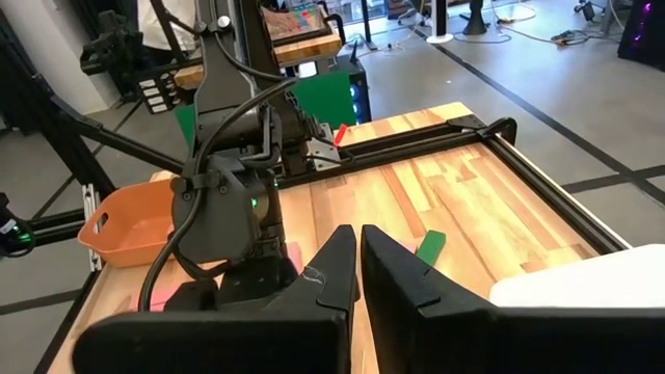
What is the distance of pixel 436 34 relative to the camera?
399.7 centimetres

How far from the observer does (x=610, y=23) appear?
3.158 m

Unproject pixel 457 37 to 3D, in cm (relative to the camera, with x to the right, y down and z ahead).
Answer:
(147.1, -169.7, 388.3)

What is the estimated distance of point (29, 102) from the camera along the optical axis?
1.648 ft

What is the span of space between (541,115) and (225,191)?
8.361 feet

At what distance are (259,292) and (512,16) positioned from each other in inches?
193.09

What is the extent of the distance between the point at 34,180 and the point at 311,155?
11.304 ft

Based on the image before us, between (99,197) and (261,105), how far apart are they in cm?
47.6

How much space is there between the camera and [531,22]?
376.0 cm

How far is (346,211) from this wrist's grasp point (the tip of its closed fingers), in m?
0.466

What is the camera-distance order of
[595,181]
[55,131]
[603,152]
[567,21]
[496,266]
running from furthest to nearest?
[567,21], [603,152], [595,181], [55,131], [496,266]

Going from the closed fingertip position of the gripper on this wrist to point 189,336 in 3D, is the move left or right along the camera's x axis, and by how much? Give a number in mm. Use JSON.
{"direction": "left", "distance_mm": 25}

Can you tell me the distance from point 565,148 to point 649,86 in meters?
1.016

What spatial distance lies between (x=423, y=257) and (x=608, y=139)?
2113 millimetres

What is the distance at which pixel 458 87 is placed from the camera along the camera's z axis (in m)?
2.823

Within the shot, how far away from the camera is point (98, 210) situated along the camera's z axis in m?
0.580

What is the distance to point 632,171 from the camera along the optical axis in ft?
5.524

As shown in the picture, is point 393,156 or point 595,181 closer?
point 393,156

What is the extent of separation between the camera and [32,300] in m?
1.759

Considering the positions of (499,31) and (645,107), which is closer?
(645,107)

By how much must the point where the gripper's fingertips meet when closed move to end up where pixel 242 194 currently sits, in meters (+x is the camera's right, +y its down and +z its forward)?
(-0.073, -0.011, 0.131)

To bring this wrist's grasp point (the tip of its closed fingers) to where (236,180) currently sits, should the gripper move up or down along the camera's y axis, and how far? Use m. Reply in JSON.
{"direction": "up", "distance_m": 0.022}

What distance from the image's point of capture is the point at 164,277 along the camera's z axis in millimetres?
528

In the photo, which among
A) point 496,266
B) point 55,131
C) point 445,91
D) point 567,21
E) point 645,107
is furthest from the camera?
point 567,21

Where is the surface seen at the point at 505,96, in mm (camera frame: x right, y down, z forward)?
(1340, -679, 2572)

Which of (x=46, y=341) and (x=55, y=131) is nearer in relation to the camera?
(x=55, y=131)

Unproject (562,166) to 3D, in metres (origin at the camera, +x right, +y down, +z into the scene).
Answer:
(1.258, -0.097, 1.815)
